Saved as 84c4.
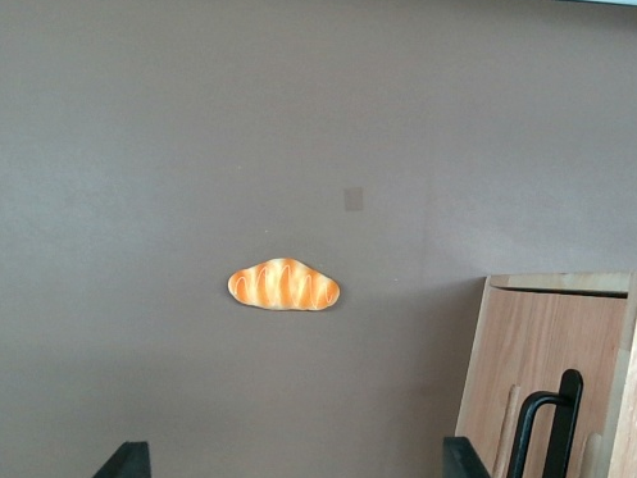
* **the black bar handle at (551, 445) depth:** 0.364 m.
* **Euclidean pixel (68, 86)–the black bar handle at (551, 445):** 0.677 m.
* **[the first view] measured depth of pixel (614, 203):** 0.628 m.
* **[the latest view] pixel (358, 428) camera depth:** 0.612 m.
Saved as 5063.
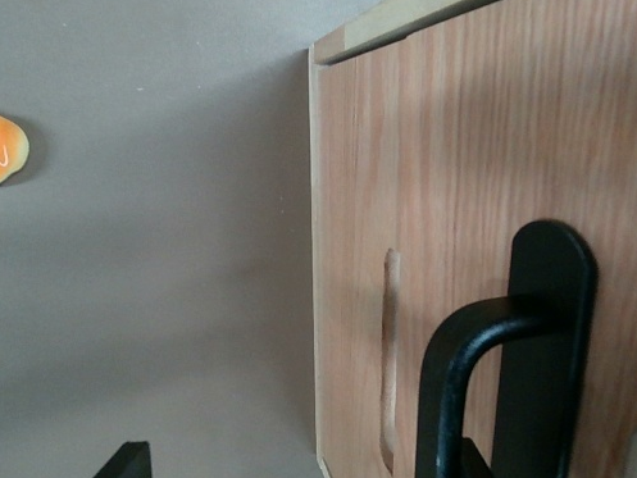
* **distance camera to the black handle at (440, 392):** 0.122 m.
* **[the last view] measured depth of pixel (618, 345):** 0.108 m.
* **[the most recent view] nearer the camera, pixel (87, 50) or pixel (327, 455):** Pixel (87, 50).
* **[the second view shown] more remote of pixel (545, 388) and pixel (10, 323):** Pixel (10, 323).
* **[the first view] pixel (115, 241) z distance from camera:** 0.639 m.
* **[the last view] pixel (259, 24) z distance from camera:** 0.340 m.
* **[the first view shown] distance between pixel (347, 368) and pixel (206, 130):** 0.353 m.
